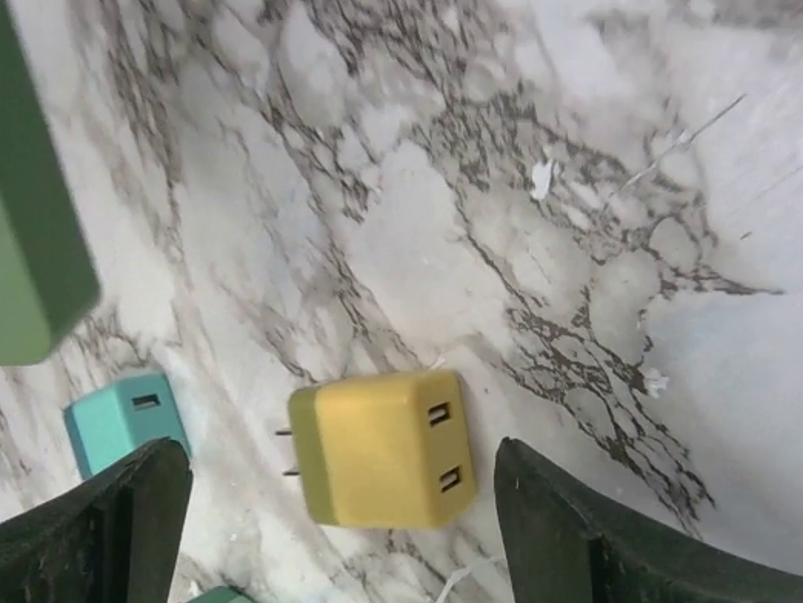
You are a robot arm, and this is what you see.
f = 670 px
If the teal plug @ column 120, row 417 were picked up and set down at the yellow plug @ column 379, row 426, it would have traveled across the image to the right.
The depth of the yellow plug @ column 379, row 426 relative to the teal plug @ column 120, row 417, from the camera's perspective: closer.
